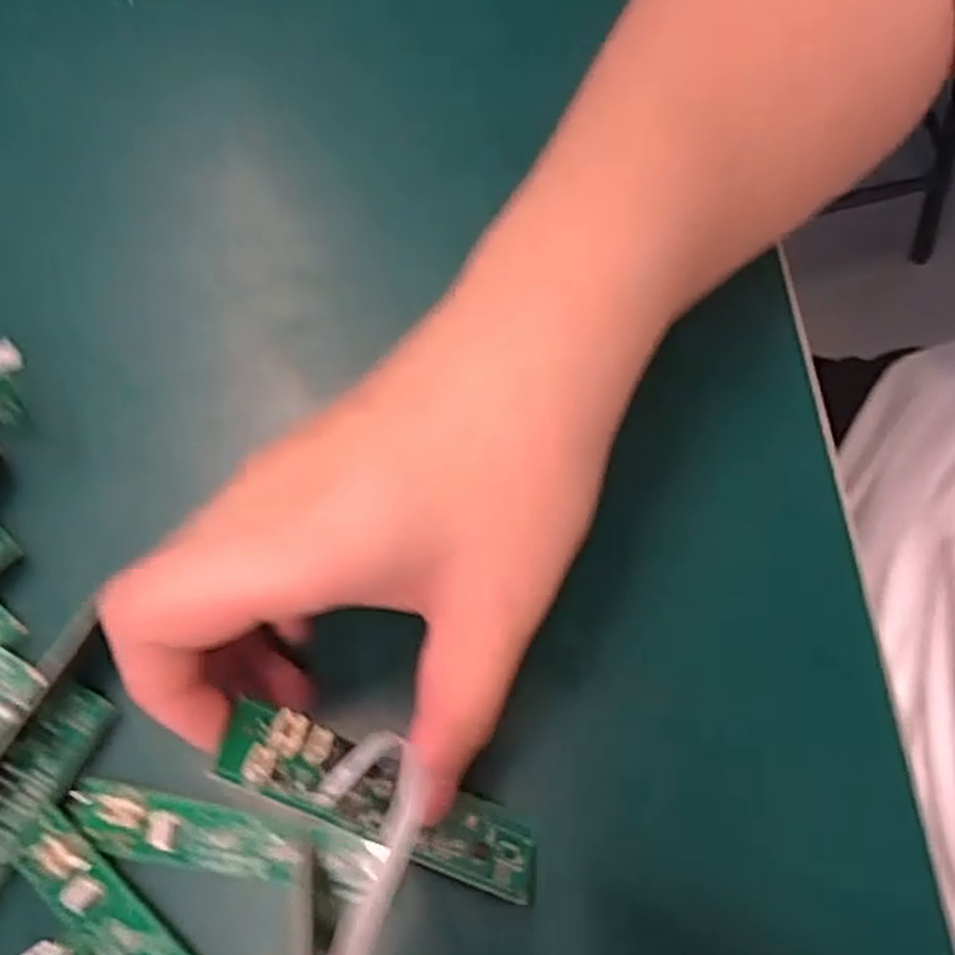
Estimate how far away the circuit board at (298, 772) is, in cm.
21.7
